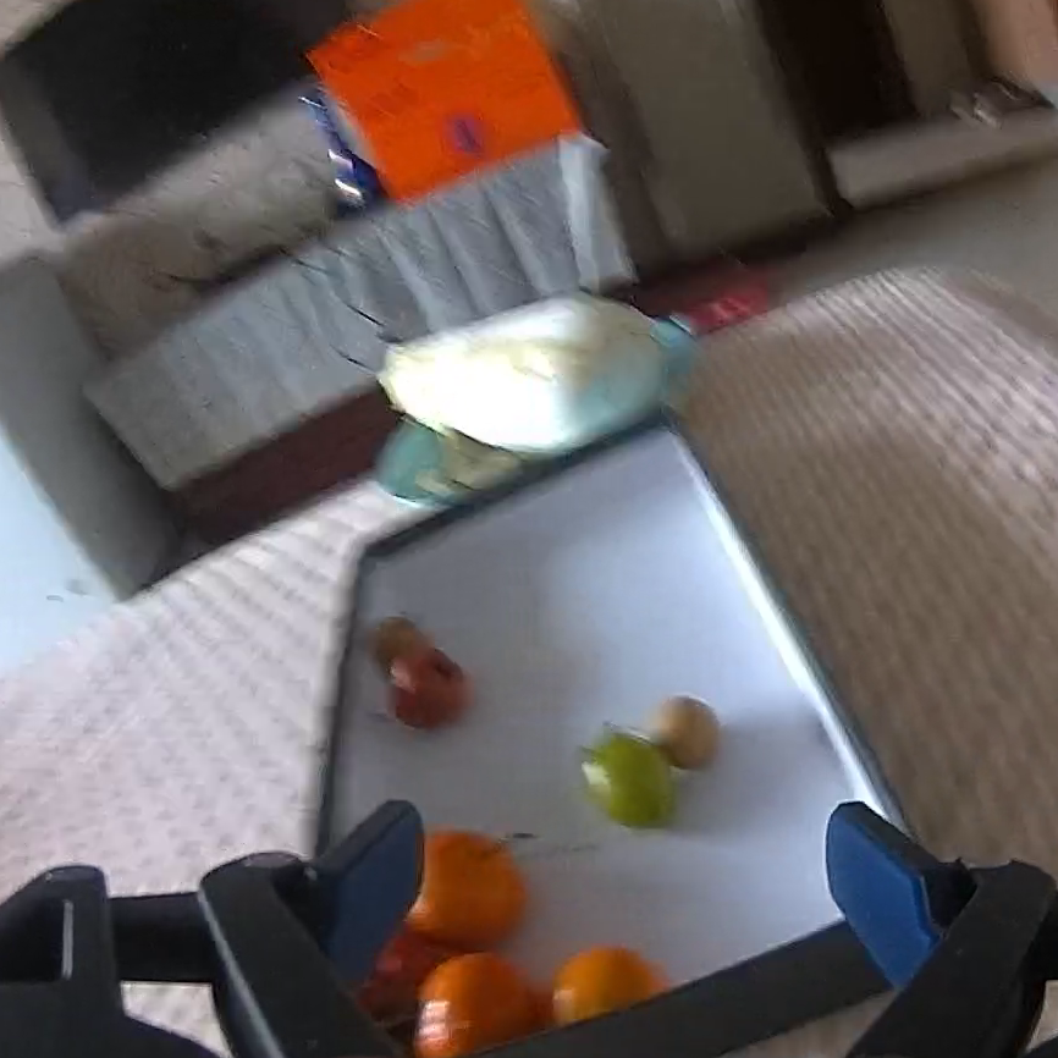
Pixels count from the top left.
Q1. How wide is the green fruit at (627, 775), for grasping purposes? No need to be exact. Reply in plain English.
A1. Roughly 3 centimetres.

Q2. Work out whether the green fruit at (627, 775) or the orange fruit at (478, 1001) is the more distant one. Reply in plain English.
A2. The green fruit, by depth.

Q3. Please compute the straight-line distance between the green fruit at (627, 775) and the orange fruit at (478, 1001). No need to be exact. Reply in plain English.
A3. My estimate is 9 centimetres.

